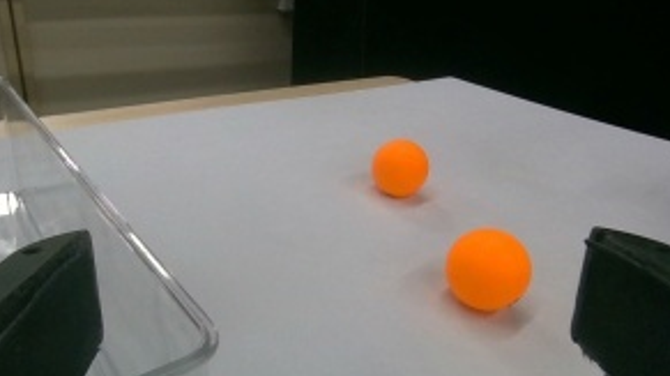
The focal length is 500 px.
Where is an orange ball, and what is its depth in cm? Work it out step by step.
Position in the image: (491, 264)
Edge pixels: (445, 269), (530, 269)
Span in pixels = 530 − 445 = 85 px
Physical span ≈ 3.8 cm
Distance = focal length × physical span / span in pixels = 500 × 3.8 / 85 = 22.4 cm
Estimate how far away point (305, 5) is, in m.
1.499
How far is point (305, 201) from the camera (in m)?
0.339
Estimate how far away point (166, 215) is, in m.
0.307
